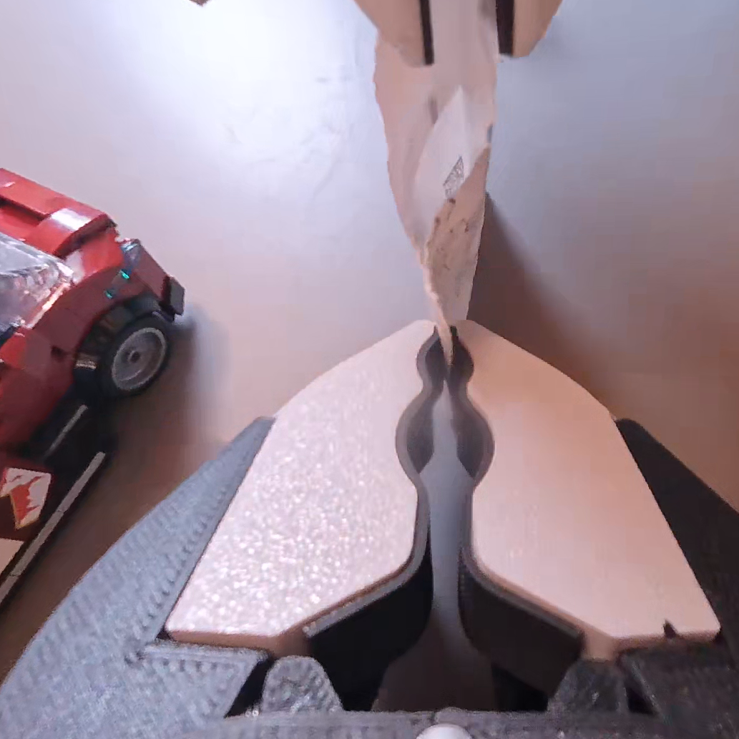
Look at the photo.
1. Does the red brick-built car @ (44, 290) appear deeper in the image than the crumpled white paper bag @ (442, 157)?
Yes
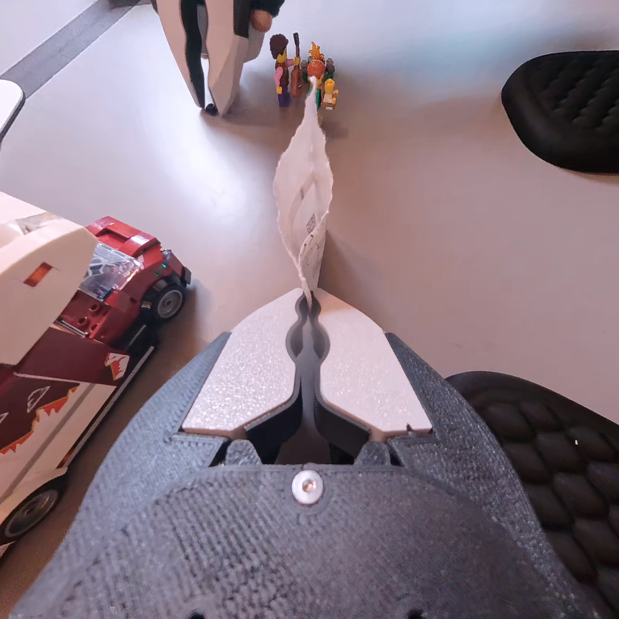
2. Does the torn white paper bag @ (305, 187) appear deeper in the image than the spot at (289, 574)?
Yes
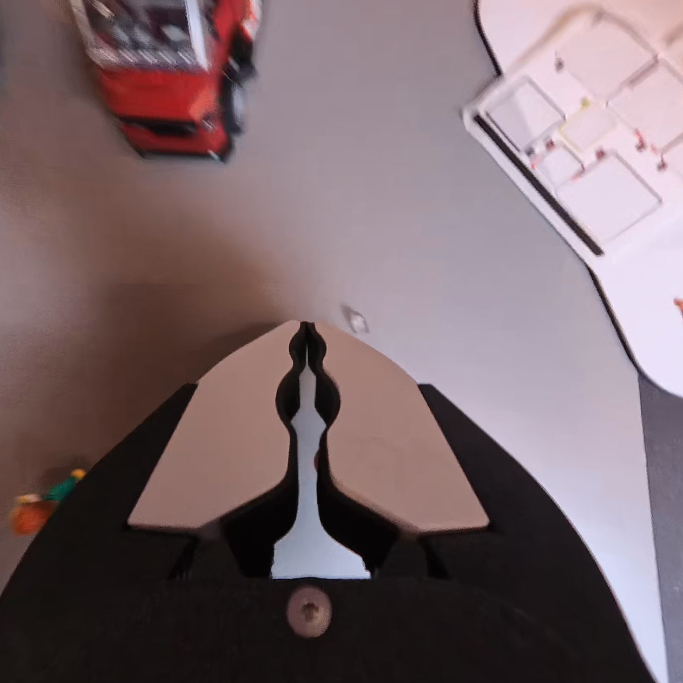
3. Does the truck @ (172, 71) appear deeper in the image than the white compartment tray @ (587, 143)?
No
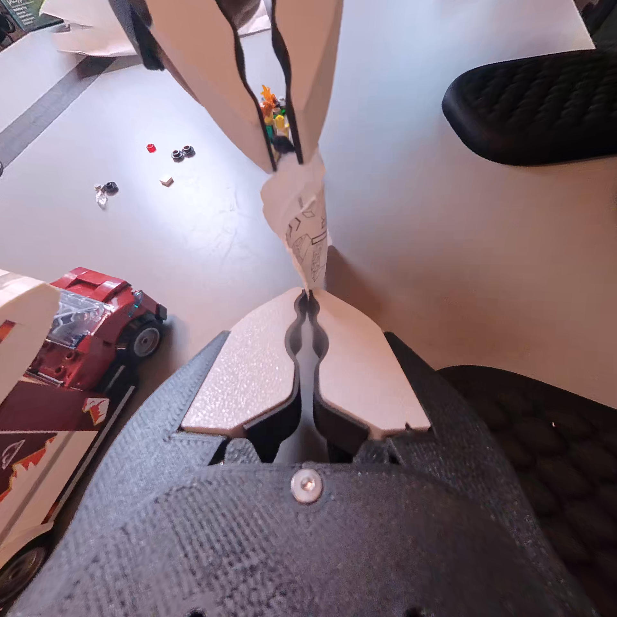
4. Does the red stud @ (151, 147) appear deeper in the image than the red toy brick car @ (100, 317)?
Yes
